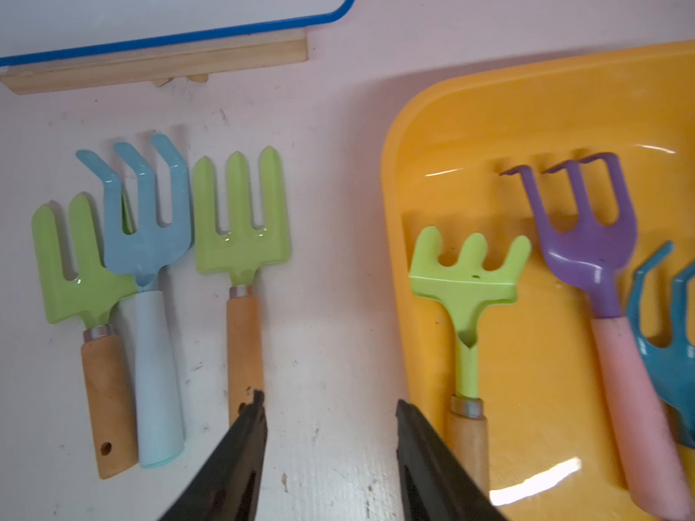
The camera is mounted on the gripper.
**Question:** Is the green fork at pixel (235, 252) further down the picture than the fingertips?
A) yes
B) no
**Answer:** B

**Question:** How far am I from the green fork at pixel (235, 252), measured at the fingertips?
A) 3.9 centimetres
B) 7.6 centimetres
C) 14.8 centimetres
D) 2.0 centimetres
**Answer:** C

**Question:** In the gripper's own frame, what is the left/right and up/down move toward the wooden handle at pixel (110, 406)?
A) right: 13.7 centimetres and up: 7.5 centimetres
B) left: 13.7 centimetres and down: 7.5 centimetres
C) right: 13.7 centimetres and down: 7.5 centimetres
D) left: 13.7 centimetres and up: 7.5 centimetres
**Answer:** B

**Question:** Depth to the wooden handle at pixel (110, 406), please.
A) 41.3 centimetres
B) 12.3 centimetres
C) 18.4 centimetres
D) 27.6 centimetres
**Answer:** C

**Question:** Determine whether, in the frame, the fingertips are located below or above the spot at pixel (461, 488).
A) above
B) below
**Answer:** A

